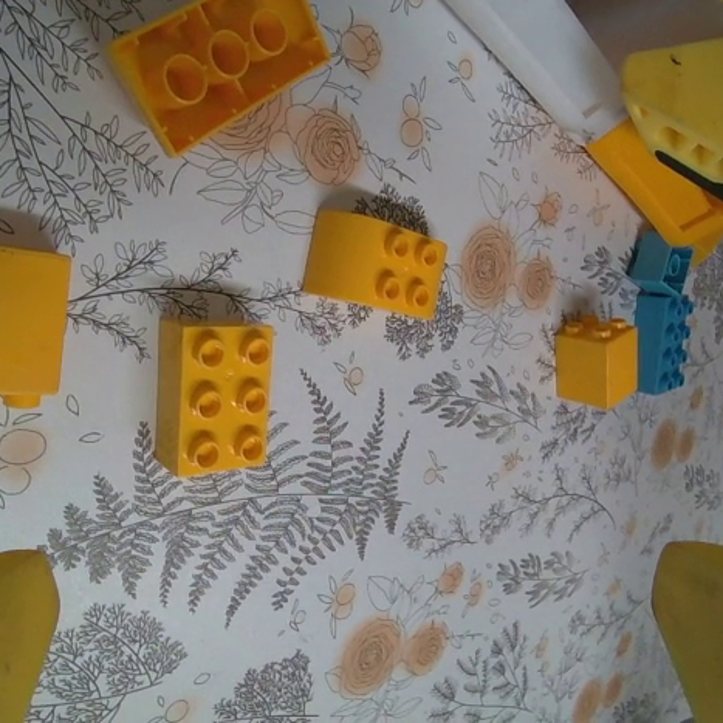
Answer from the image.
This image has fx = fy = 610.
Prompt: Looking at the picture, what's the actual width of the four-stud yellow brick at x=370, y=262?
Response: 0.030 metres

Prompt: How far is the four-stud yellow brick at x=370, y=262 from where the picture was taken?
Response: 0.220 metres

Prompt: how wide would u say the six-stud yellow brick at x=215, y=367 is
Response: 0.035 metres

